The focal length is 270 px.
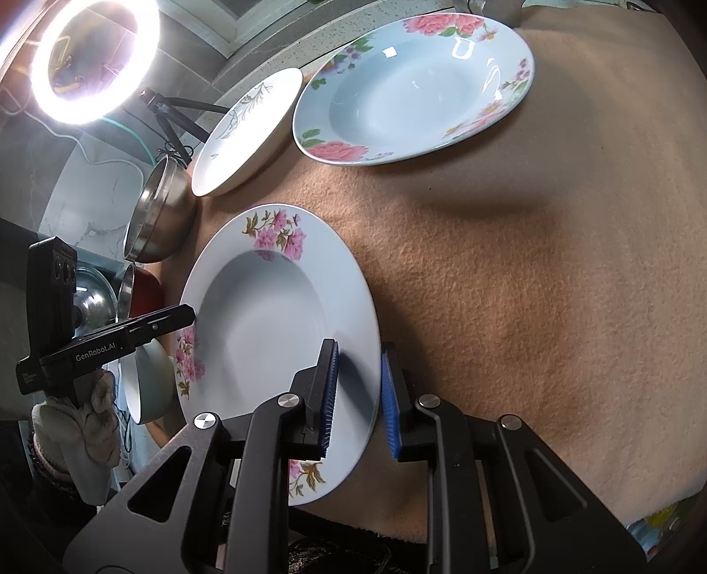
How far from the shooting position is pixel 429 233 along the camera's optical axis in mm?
140

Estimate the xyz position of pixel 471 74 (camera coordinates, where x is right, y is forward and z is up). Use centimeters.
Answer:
(8.3, 13.8, 14.5)

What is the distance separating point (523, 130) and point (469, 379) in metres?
0.14

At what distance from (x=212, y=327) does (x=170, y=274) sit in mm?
172

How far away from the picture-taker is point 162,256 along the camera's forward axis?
0.904ft

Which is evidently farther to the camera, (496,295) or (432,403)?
(496,295)

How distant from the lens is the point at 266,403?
73 millimetres

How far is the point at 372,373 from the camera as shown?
110mm

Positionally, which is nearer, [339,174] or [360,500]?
[360,500]

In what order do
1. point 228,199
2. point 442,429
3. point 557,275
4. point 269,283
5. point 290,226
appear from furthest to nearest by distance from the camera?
point 228,199 > point 269,283 > point 290,226 > point 557,275 > point 442,429

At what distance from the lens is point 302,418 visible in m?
0.07

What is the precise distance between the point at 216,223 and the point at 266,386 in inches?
7.25

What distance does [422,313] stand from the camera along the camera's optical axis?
0.13 m

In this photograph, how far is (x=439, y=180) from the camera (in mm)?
143

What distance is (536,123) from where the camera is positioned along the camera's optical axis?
0.12 metres

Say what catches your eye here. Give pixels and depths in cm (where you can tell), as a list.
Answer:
- ring light (95,58)
- pale blue flowered plate (411,88): 16.7 cm
- white bowl (150,379): 19.8 cm
- large steel bowl (155,211): 22.9 cm
- white leaf-pattern plate (247,132): 29.0 cm

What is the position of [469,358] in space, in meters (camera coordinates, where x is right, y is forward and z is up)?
(0.054, 0.115, -0.037)

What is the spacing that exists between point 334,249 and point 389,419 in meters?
0.09
